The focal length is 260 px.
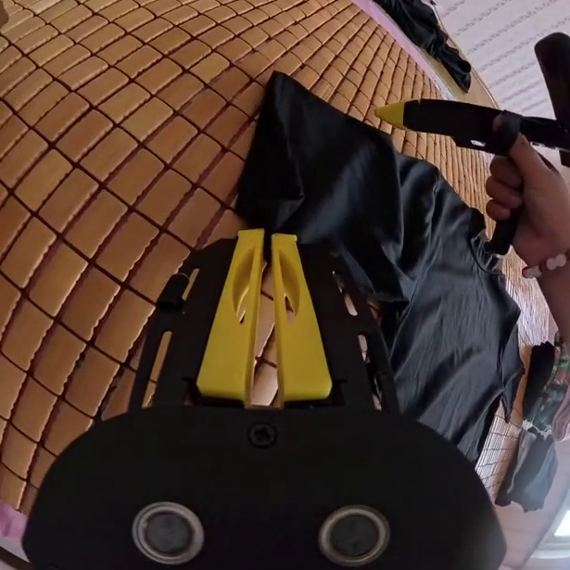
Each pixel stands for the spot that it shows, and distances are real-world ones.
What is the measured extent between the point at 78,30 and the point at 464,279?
1.950 feet

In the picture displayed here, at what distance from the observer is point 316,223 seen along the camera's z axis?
0.208 m

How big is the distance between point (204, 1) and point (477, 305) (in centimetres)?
62.1

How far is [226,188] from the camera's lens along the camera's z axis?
0.182 m

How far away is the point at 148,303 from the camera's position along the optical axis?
152 millimetres

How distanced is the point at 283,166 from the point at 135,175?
114 mm

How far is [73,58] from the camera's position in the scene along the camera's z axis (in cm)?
11.4

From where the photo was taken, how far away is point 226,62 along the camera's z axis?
18.6 cm

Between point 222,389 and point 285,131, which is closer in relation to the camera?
point 222,389

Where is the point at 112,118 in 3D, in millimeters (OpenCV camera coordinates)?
(-128, -116, 138)

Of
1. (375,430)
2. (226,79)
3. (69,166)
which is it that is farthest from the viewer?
(226,79)

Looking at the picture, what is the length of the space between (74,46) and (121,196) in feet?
0.533

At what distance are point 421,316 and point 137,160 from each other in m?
0.324

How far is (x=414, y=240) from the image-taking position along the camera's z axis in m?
0.289

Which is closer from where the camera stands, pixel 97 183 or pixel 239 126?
pixel 97 183

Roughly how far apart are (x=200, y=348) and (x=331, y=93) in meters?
0.311

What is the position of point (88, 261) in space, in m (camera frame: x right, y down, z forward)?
(-0.121, -0.009, 0.134)

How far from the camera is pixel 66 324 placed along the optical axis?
126 millimetres

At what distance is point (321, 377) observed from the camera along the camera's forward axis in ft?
0.232

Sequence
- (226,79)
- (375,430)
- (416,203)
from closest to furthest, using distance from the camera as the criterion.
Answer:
1. (375,430)
2. (226,79)
3. (416,203)

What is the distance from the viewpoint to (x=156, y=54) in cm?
15.1

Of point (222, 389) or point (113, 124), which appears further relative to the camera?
point (113, 124)

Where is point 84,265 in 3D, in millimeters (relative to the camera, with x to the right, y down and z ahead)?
(-123, -6, 133)
